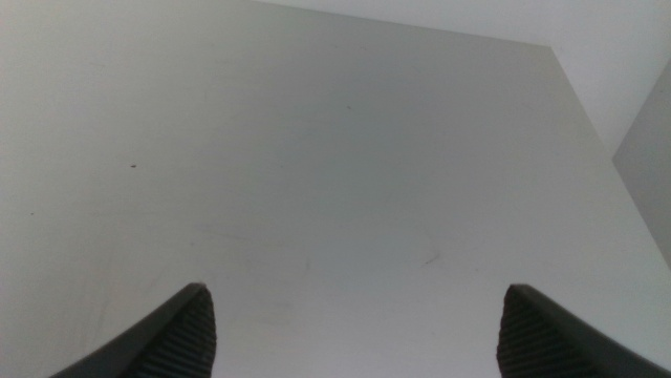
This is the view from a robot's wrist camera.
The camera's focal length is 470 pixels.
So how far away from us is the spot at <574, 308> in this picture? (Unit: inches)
About 11.5 inches.
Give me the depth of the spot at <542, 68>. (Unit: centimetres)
54.7 centimetres from the camera.
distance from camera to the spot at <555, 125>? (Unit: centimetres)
Close to 44.9 centimetres.
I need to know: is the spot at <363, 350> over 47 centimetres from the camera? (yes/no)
No.
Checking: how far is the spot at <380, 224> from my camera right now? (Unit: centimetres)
Roughly 32.0 centimetres.
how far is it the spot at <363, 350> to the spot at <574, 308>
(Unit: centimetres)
Roughly 13.8 centimetres.
